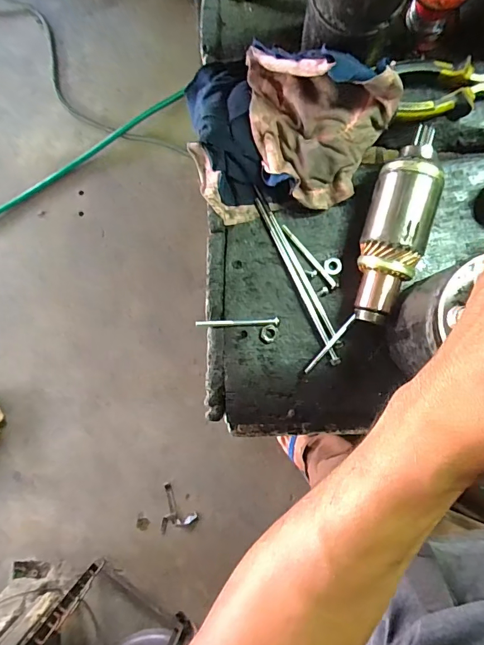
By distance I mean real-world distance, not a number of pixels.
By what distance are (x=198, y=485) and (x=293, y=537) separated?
108.9cm

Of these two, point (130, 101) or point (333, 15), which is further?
point (130, 101)

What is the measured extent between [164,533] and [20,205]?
1.110 meters

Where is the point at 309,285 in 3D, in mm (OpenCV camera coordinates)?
(67, -37, 412)

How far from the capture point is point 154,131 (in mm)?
1343

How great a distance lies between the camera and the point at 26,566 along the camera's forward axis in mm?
1208

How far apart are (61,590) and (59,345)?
687 millimetres

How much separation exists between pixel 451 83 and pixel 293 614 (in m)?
0.458

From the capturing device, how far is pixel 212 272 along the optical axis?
0.406 metres

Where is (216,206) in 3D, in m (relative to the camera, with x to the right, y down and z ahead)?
(-0.025, -0.114, 0.403)

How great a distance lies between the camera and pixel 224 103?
39.9 cm

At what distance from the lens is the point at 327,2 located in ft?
1.030

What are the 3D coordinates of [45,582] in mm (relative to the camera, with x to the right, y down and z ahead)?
(-574, 760, 1199)

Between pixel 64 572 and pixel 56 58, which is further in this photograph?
pixel 56 58

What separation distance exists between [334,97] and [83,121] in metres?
1.241

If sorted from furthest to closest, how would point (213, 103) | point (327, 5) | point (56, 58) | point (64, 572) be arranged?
point (56, 58) → point (64, 572) → point (213, 103) → point (327, 5)

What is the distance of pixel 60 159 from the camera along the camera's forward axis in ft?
4.392

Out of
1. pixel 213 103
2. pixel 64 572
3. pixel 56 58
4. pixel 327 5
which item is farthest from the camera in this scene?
pixel 56 58

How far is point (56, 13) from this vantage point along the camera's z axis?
1392mm

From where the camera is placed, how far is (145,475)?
125.0cm

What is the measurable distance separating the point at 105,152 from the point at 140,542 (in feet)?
3.954

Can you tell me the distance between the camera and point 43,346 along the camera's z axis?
1246mm

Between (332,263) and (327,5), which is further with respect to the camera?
(332,263)
